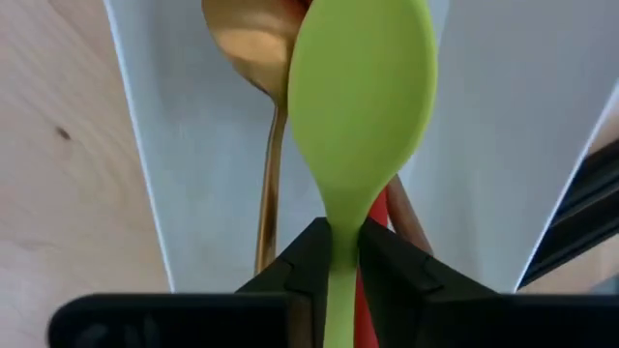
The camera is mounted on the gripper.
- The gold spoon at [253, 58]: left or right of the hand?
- left
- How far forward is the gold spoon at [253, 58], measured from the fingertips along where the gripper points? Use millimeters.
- about 6 mm
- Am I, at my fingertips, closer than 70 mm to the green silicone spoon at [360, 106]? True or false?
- true
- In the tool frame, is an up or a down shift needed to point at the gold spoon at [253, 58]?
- up
